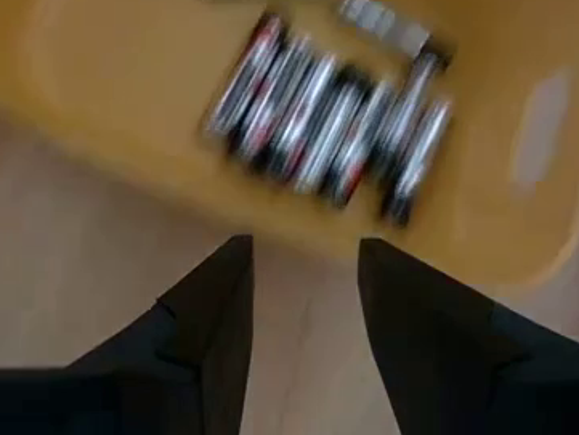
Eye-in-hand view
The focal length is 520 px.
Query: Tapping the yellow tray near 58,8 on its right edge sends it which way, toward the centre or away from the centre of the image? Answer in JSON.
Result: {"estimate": "away from the centre"}
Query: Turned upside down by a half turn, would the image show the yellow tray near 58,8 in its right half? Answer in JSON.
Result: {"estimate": "yes"}
